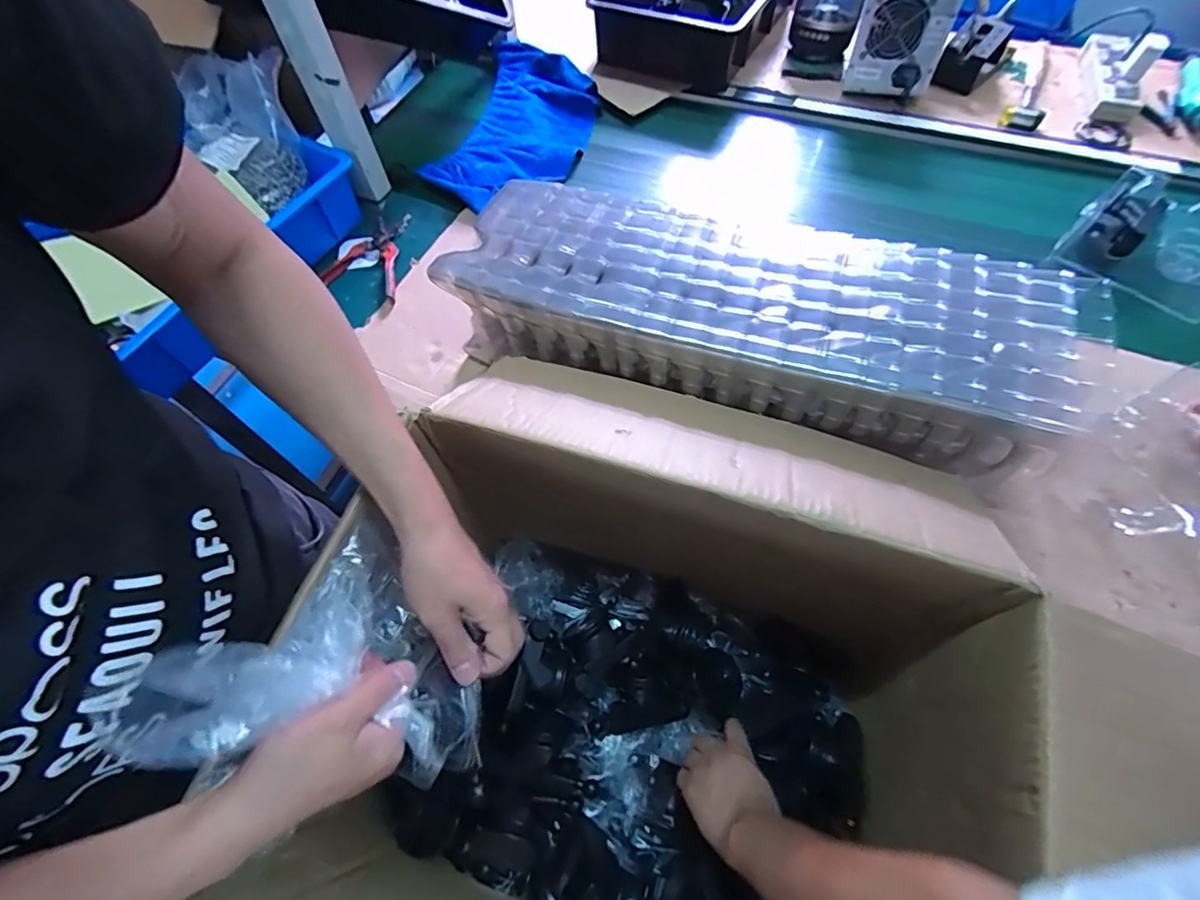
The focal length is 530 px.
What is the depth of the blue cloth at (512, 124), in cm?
84.0
